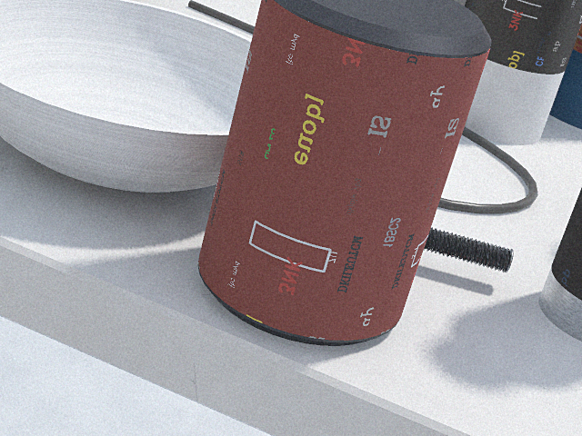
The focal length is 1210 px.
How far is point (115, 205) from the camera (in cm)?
45.6
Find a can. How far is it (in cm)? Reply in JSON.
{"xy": [338, 162], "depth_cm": 36.8}
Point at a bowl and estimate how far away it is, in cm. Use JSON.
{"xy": [120, 83], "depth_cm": 53.7}
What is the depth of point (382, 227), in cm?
38.0
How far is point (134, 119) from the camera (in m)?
0.52
